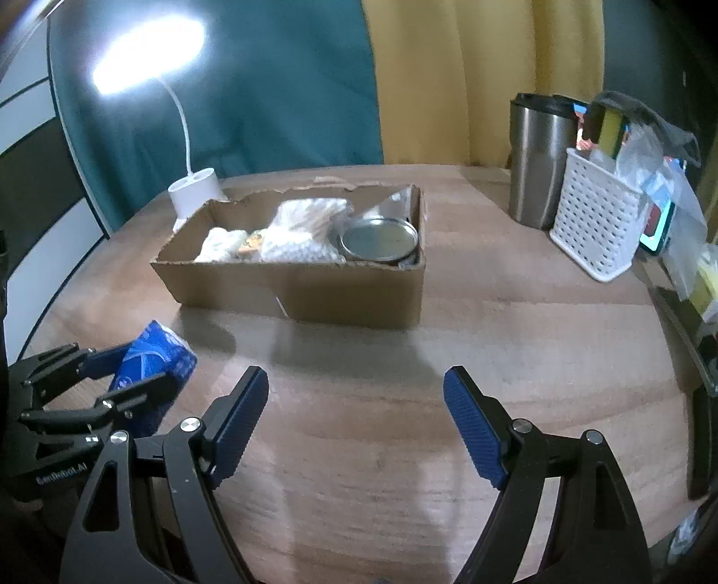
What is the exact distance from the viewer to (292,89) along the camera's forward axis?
38.1 centimetres

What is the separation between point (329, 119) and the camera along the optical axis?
1.395 feet

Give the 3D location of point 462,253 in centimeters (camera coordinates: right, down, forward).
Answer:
(11.2, -4.3, 27.3)

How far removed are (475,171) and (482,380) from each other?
396mm

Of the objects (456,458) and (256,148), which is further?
(256,148)

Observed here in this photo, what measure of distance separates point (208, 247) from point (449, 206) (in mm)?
304

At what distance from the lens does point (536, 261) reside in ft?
0.817

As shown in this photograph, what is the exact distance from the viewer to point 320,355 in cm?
20.7

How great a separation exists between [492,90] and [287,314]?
476mm

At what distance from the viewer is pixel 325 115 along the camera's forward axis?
0.419 meters

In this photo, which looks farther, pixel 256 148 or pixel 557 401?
pixel 256 148

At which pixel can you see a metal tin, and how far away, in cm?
(380, 238), 19.3 cm

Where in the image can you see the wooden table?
(494,342)

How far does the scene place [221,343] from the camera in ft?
0.737

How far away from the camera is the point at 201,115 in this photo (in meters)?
0.423

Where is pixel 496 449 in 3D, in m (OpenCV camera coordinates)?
(0.041, 0.045, 0.064)

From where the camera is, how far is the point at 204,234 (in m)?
0.293

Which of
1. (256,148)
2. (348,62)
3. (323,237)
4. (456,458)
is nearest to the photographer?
(456,458)

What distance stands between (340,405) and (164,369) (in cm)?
11.7
